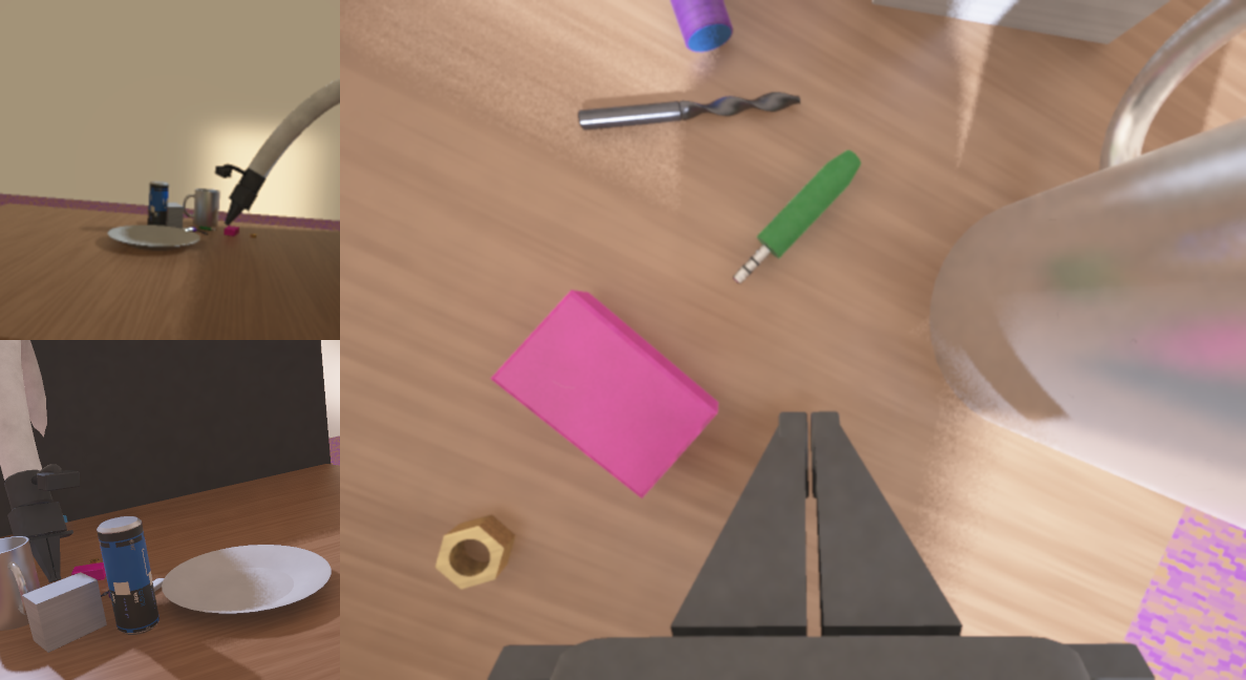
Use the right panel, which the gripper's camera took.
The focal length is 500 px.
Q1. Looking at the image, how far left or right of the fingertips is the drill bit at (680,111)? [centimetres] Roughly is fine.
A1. left 4

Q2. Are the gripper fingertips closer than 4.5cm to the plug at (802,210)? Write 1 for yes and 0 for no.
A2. 0

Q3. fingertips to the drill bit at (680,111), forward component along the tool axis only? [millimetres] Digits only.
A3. 43

